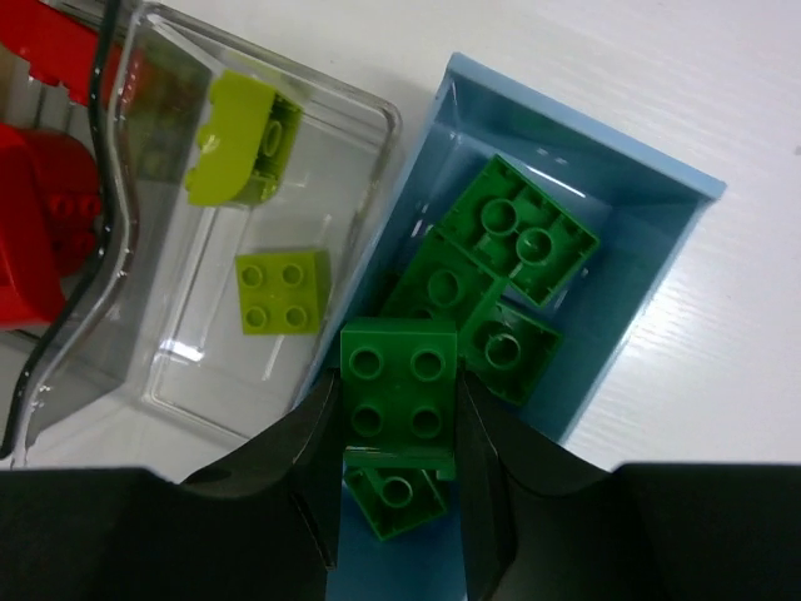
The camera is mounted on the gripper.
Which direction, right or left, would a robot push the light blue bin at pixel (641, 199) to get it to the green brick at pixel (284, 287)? left
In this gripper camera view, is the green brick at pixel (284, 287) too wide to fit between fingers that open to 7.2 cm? no
